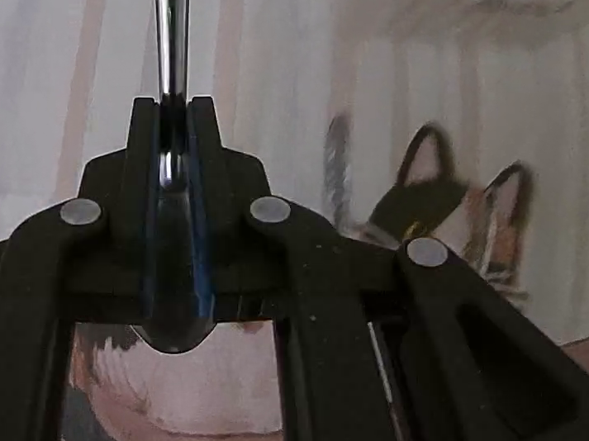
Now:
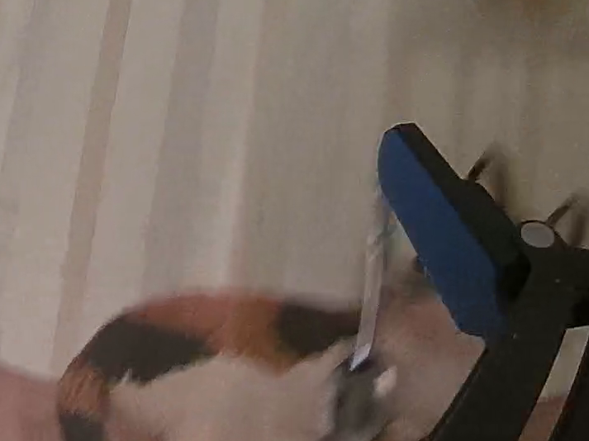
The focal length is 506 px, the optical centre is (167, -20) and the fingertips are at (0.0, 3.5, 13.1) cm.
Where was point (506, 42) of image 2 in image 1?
[439, 30]
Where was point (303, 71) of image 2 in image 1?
[257, 58]
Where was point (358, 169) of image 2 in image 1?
[308, 145]
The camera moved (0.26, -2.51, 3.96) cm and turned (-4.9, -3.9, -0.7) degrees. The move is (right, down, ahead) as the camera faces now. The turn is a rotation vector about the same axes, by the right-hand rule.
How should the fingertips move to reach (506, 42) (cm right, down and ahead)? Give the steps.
Same point in image 1: (439, 30)
Lens distortion: too large to triangulate
Depth by eye ≈ 22.4 cm
Right of the camera ≈ 18.0 cm
Down from the camera ≈ 3.3 cm
From the fingertips = (right, down, depth) − fingertips = (18.0, 3.3, 22.4) − (0.0, 3.5, 13.1) = (18.0, -0.2, 9.3) cm
Would the fingertips close on that exact spot? no
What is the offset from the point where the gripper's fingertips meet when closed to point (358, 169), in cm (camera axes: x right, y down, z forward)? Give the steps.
Same point in image 1: (308, 145)
Lens distortion: too large to triangulate
Depth by eye ≈ 21.8 cm
Right of the camera ≈ 9.2 cm
Down from the camera ≈ 9.1 cm
From the fingertips = (right, down, depth) − fingertips = (9.2, 9.1, 21.8) − (0.0, 3.5, 13.1) = (9.2, 5.6, 8.7) cm
Would the fingertips close on that exact spot? no
